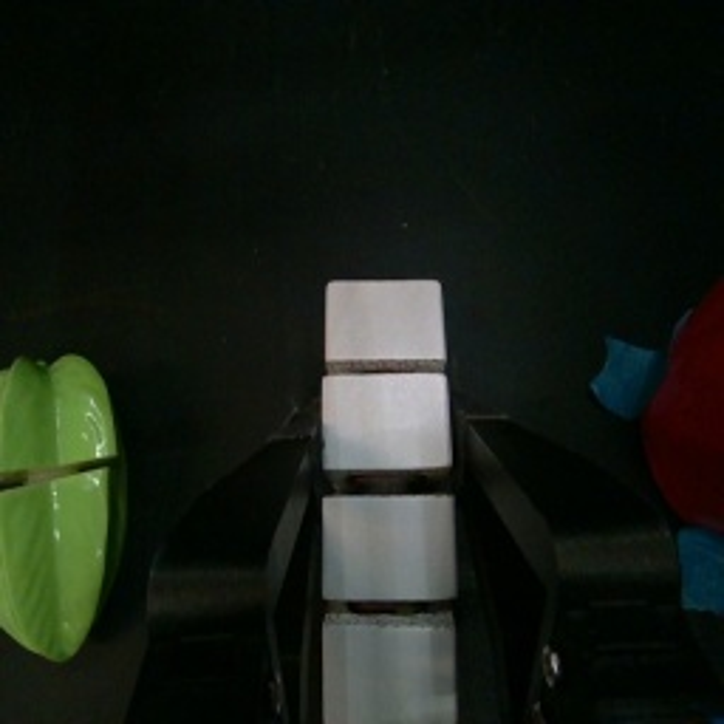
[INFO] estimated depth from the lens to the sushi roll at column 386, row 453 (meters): 0.12
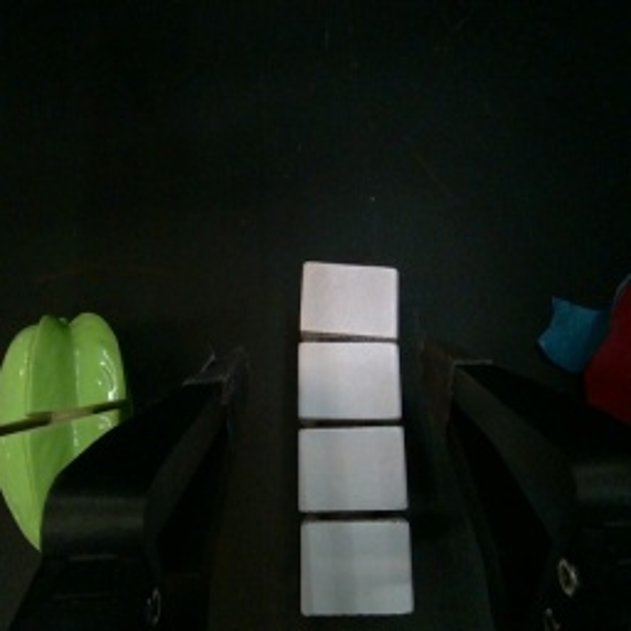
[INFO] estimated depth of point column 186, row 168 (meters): 0.19
